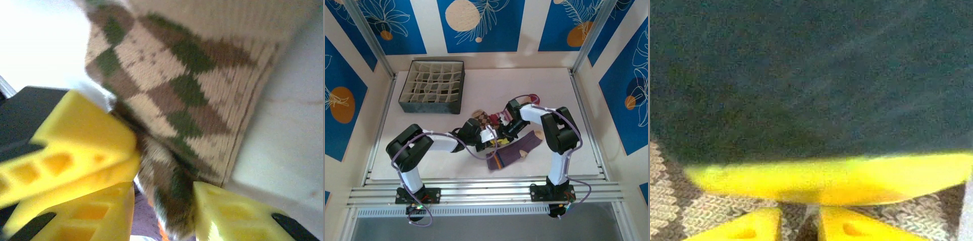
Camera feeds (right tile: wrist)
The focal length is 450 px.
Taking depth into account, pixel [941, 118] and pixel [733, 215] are 7 cm apart.
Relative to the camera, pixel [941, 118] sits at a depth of 5 cm.
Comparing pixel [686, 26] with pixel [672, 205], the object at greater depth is pixel [672, 205].
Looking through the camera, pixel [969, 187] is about 12 cm away.
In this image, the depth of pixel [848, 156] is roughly 6 cm.
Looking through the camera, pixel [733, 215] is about 11 cm away.
